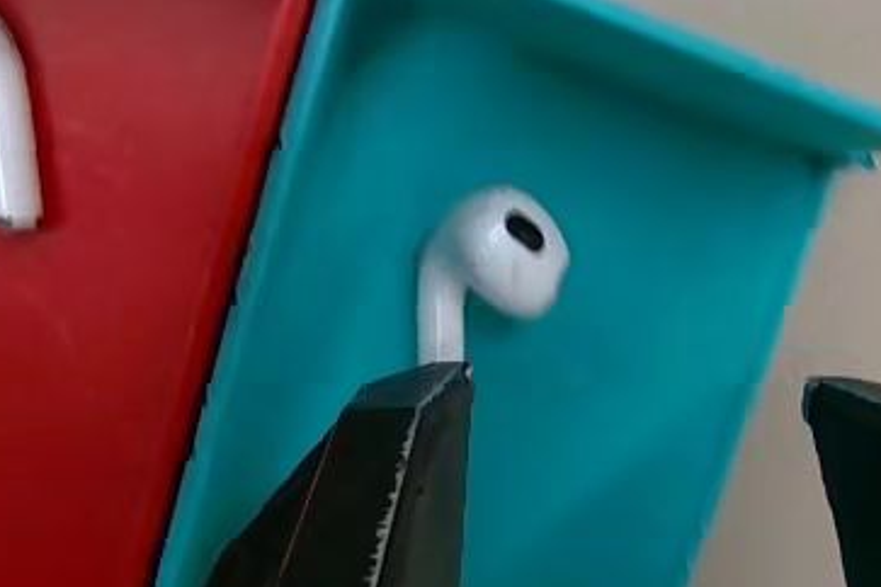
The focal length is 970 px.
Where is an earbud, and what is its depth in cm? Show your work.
Position in the image: (481, 260)
Opposite edges: (416, 305), (556, 228)
Size in pixels = √((556 − 416)² + (305 − 228)²) = 160 px
Physical size ≈ 2.1 cm
Distance from the camera = focal length × physical size / size in pixels = 970 × 2.1 / 160 = 12.7 cm
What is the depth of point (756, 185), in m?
0.135
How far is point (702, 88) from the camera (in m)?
0.121
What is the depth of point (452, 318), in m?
0.126
